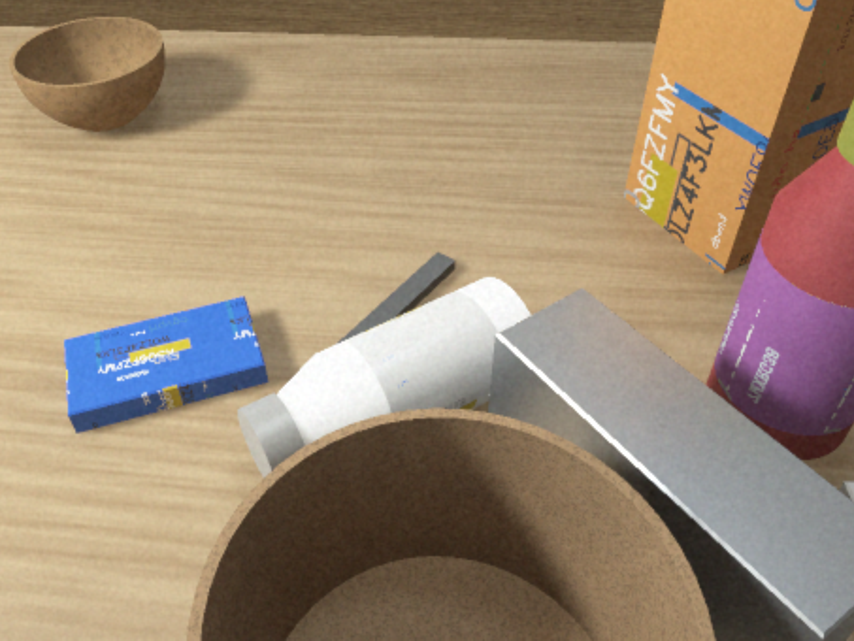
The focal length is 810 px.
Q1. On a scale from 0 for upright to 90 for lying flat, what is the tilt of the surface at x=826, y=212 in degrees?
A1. 26°.

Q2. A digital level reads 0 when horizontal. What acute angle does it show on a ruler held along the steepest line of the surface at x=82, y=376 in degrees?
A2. 0°.

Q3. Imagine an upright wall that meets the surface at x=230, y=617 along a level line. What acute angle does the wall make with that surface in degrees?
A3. 1°.

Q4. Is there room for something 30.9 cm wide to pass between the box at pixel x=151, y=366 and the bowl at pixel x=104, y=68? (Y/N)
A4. N.

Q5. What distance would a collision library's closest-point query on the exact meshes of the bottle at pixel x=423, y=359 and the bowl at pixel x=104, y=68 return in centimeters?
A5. 22.0 cm.

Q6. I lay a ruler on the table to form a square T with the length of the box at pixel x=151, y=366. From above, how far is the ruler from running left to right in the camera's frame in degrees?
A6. 69°.

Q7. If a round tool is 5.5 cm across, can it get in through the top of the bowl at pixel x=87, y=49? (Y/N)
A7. Y.

